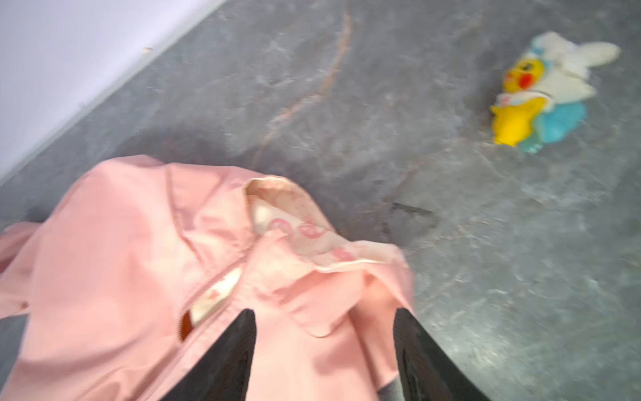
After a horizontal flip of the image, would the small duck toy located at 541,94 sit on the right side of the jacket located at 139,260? no
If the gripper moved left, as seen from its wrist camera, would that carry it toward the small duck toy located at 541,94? no
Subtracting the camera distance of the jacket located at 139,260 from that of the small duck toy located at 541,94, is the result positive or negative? negative
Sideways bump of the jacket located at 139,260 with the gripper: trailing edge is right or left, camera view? right
